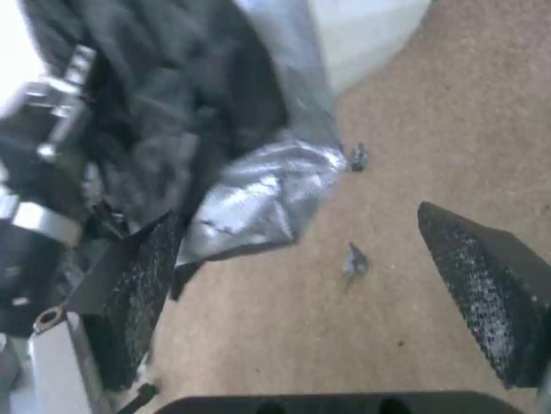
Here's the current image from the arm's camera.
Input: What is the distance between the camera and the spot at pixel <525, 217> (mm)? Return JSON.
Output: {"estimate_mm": 387}
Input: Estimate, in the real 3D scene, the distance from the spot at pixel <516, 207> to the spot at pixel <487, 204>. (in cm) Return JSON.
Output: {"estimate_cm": 3.4}
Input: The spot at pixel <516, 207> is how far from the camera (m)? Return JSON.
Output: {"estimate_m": 0.394}
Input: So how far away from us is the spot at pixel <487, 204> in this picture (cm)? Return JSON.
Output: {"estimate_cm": 41.4}
